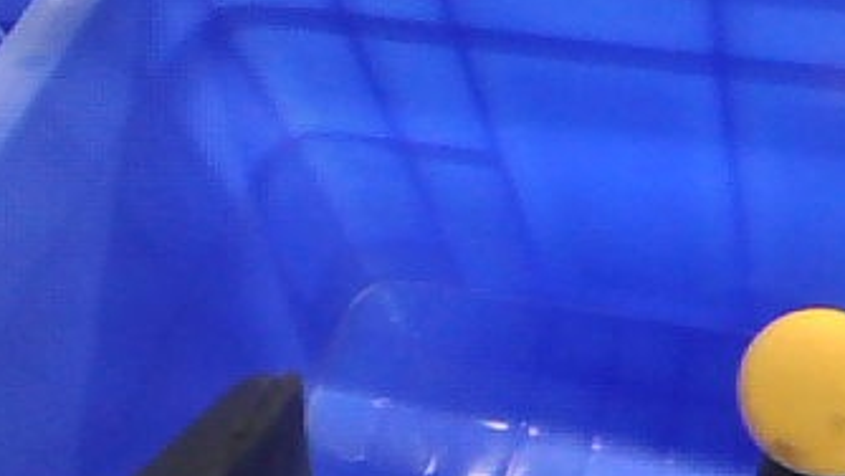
The yellow button seen at (826, 393) is positioned to the gripper's right.
The yellow button seen at (826, 393) lies at roughly 27.4 centimetres from the camera.
